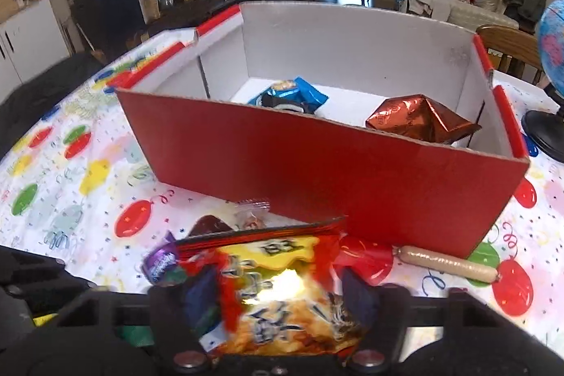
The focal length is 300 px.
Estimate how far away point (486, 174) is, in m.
0.13
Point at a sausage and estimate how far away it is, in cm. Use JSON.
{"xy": [447, 263], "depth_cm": 19.4}
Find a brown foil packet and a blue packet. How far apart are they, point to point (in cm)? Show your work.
Brown foil packet: pixel (417, 118), depth ~ 22.5 cm
Blue packet: pixel (291, 96), depth ~ 28.7 cm
Difference in the image plane ~ 10.8 cm
Depth difference = 28.7 - 22.5 = 6.2 cm
Distance = sqrt(difference in the image plane**2 + depth difference**2) = sqrt(10.8**2 + 6.2**2) = 12.5 cm
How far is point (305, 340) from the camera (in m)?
0.11
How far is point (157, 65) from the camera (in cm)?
23.0
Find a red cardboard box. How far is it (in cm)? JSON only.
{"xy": [328, 167], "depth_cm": 17.4}
